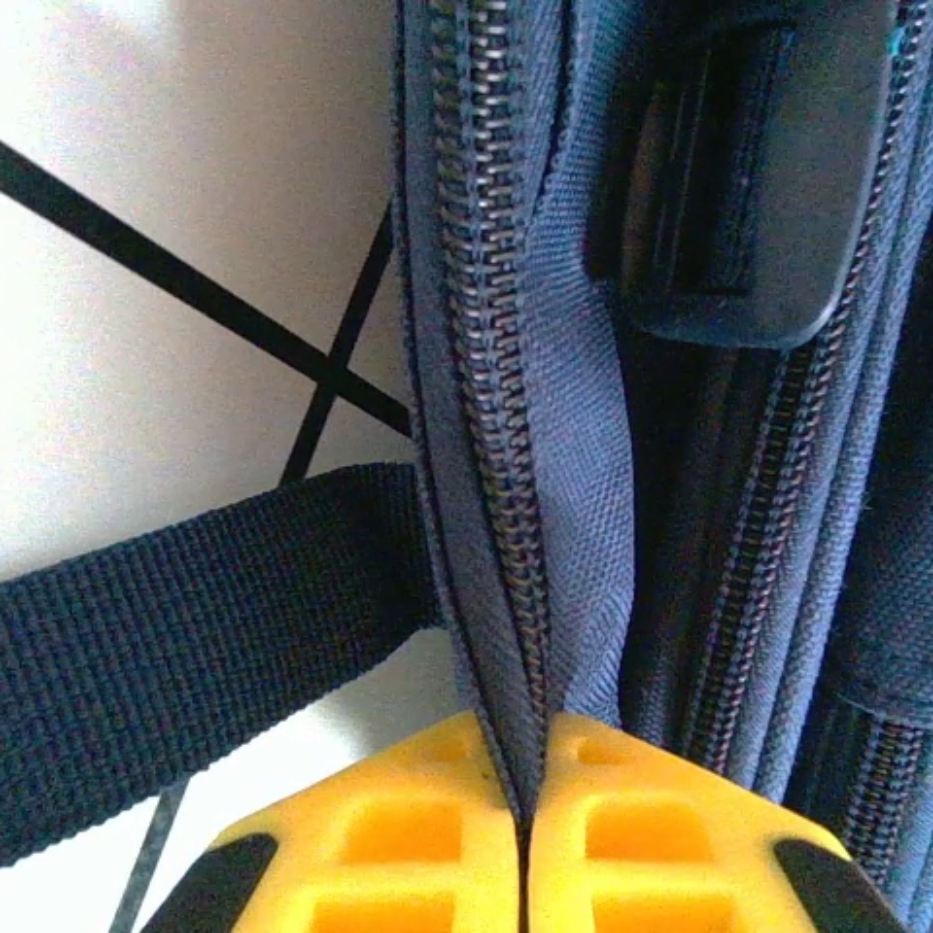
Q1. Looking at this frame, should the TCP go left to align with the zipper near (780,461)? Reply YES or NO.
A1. NO

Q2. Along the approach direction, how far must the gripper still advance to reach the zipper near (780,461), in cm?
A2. It's 1.0 centimeters.

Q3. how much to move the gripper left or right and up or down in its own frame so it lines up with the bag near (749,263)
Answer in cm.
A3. It's 2.3 centimeters to the right and 5.6 centimeters up in the gripper's frame.

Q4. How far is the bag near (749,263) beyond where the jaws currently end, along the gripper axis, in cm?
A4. 1.2 centimeters along the approach axis.

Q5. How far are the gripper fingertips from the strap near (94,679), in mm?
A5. roughly 49 millimeters

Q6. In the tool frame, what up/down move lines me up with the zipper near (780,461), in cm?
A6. You'd move 3.4 centimeters up.

